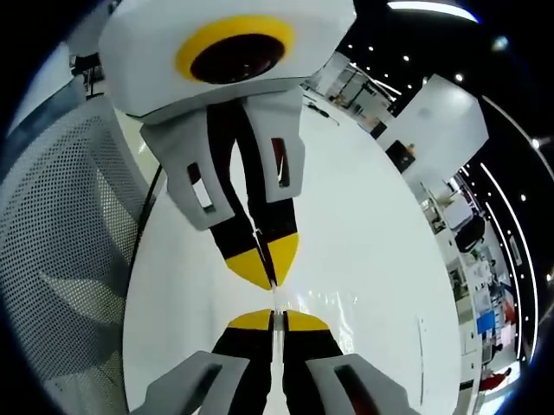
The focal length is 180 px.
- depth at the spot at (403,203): 27.5 inches
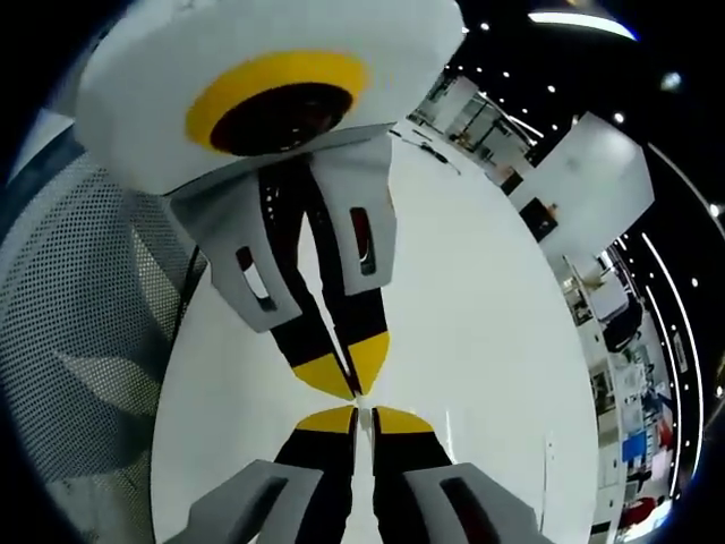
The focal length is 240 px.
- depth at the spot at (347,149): 2.7 inches
